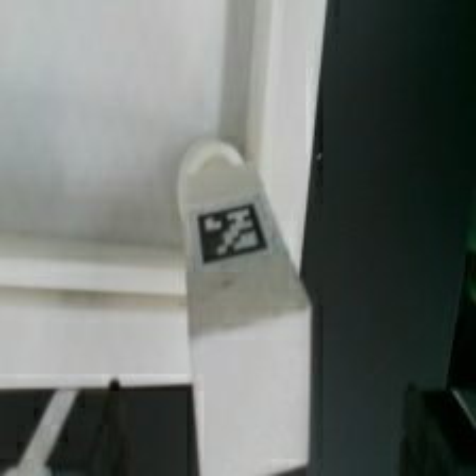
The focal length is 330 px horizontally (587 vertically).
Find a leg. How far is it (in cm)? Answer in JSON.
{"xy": [230, 266], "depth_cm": 9.7}
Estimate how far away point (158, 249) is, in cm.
16.9
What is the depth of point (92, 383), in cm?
14.7
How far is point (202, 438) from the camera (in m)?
0.086
